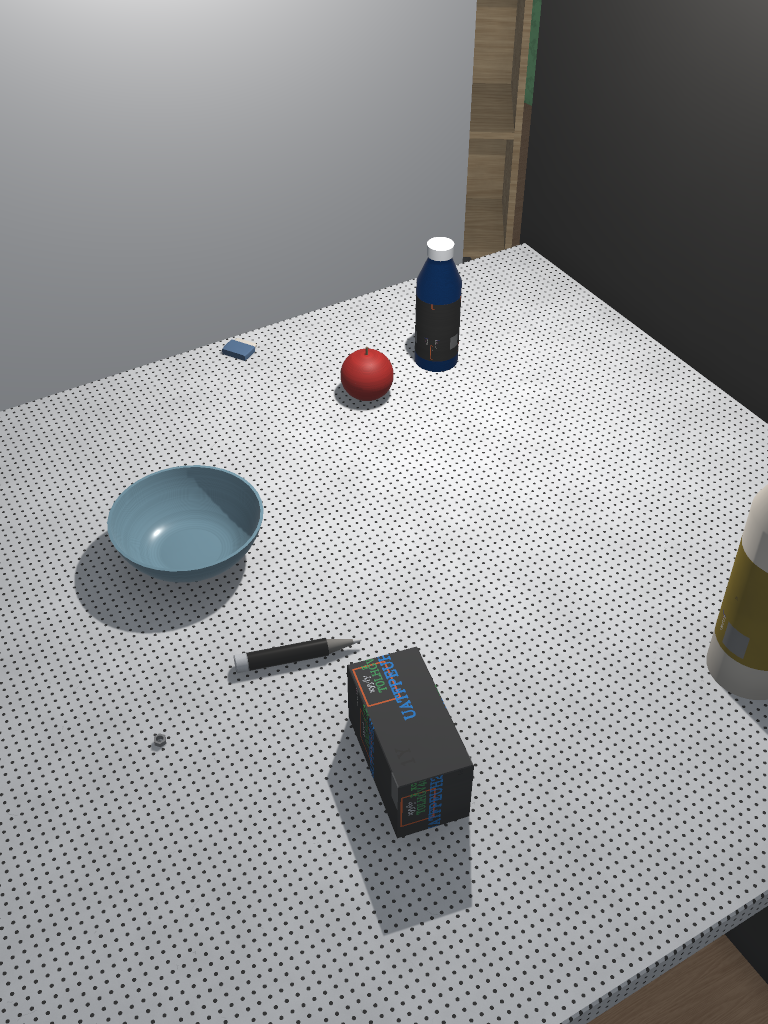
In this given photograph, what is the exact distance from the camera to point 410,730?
0.89 m

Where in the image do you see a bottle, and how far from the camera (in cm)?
(438, 308), 129.6 cm

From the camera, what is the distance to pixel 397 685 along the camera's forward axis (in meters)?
0.93

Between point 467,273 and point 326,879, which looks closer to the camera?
point 326,879

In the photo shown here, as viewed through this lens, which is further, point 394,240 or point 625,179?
point 394,240

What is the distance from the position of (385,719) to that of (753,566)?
0.32 m

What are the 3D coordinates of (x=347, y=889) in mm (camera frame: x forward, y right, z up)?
(872, -28, -286)

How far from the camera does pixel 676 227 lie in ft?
4.27

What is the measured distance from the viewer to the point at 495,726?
98.3 cm

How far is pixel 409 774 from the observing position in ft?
2.83

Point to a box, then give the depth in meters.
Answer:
(409, 742), 0.885 meters

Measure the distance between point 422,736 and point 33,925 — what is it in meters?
0.32

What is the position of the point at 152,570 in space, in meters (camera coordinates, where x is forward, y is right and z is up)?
(1.053, -0.212, -0.053)

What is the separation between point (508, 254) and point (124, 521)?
69.9 centimetres

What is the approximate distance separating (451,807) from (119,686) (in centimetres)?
31.7

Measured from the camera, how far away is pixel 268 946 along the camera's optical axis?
0.84 m

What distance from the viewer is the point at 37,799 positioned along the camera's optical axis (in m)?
0.93

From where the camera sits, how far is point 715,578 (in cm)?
111.1

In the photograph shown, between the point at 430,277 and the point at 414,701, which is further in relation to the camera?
the point at 430,277
